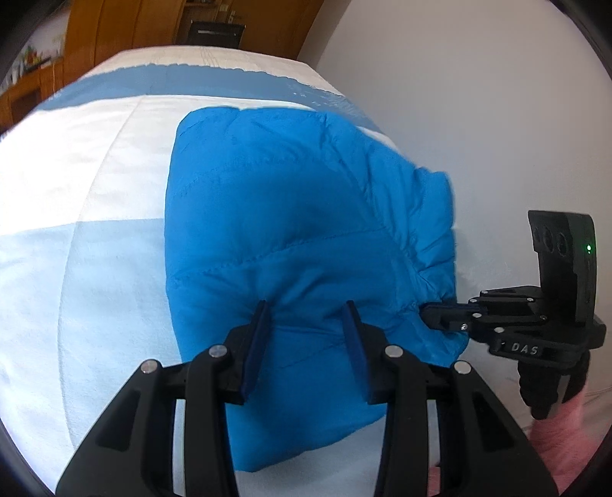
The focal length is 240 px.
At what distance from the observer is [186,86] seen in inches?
14.40

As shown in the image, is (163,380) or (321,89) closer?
(163,380)

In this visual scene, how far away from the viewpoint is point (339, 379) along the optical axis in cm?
10.5

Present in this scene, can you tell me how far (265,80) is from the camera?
533 millimetres

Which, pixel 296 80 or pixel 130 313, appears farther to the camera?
pixel 296 80

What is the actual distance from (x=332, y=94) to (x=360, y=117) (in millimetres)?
167

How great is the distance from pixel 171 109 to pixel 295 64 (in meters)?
0.878

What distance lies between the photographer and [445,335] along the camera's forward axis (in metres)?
0.142

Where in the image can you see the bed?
(96,172)

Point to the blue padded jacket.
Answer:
(306,229)

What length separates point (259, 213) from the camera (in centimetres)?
13.1

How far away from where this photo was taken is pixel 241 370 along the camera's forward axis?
6.9cm

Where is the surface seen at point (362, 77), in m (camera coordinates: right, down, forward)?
(0.374, -1.197, 1.237)

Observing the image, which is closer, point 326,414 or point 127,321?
point 326,414

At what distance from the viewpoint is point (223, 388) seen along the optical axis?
0.201 feet

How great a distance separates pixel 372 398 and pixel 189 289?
9.9 centimetres

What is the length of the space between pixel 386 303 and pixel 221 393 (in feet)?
0.374

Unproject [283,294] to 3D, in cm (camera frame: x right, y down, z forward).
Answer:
(-1.3, 2.3, 12.2)

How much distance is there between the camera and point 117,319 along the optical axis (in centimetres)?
12.7
